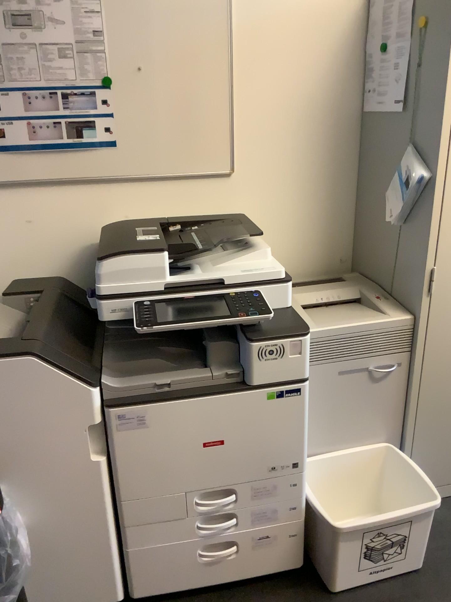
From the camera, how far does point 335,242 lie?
2086mm

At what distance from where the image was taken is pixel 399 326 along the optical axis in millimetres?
1719

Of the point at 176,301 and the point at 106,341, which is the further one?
the point at 106,341

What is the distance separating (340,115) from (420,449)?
1.31 m

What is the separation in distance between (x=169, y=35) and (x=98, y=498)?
4.88 ft

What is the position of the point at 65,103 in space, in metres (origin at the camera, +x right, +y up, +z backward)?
(-0.53, 0.64, -1.66)

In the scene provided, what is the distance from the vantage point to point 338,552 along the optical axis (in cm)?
158

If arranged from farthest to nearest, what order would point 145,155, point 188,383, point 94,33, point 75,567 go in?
point 145,155
point 94,33
point 75,567
point 188,383

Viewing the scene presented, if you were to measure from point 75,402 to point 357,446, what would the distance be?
1069mm

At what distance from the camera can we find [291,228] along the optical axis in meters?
2.02

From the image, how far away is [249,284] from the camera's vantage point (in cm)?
147

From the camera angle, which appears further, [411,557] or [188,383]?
[411,557]

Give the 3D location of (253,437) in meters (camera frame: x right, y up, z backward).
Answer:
(0.09, -0.42, -1.46)

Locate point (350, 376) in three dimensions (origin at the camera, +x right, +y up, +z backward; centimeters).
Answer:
(44, -29, -174)

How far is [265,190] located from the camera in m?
1.95

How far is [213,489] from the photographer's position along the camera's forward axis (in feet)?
4.95

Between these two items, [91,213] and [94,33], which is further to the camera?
[91,213]

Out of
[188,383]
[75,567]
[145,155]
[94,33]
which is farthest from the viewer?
[145,155]

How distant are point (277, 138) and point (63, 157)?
0.78 m

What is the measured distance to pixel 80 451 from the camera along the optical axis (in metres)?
1.38

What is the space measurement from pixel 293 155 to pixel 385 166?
34 centimetres

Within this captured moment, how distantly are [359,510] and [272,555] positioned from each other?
1.40ft

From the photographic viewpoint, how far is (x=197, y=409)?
140 centimetres
